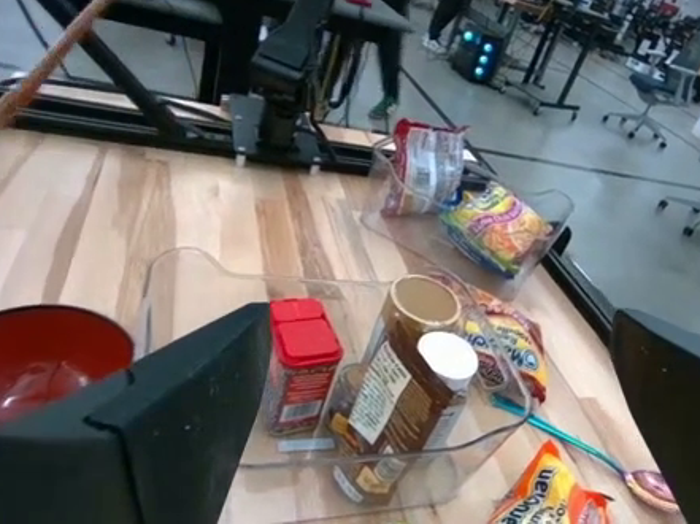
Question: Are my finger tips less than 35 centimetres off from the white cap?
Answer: Yes

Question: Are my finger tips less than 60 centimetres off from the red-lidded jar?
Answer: Yes

